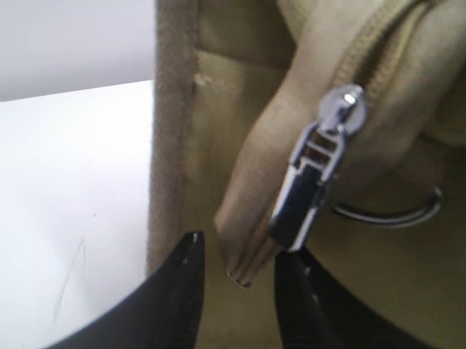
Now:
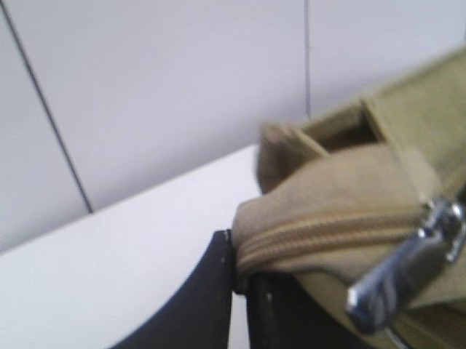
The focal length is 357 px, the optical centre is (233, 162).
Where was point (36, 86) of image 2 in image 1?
out of view
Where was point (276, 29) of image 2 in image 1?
out of view
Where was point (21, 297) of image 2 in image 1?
out of view
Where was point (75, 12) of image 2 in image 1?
out of view
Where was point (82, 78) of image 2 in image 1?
out of view
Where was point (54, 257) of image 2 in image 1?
out of view
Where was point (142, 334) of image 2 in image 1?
on the gripper
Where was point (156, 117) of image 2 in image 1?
[54, 11]
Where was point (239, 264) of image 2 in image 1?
on the gripper
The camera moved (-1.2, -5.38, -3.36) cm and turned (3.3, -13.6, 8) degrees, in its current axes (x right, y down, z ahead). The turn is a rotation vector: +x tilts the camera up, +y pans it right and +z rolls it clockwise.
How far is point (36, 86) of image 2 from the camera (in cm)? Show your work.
Match in image 1: out of view, so can't triangulate
Estimated depth ≈ 34.4 cm
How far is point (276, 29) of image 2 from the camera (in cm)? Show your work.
Match in image 1: out of view, so can't triangulate
Estimated depth ≈ 48.2 cm
